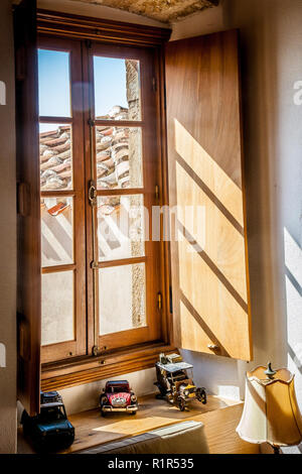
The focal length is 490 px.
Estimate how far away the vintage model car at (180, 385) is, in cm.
243.9
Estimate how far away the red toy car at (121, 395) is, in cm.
231.4
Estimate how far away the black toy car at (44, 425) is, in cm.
208.2
